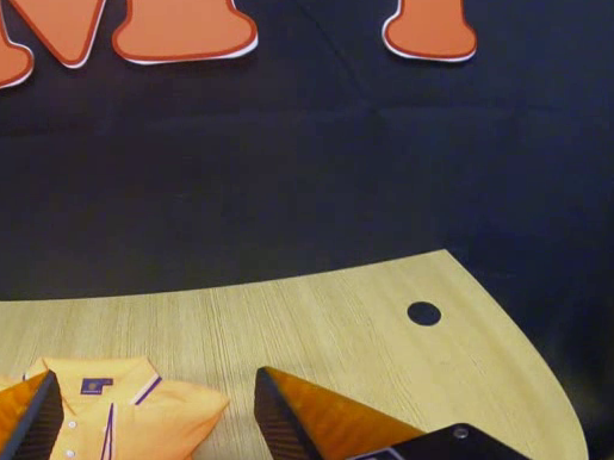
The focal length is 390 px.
Point to the light wooden table.
Answer:
x=335, y=345
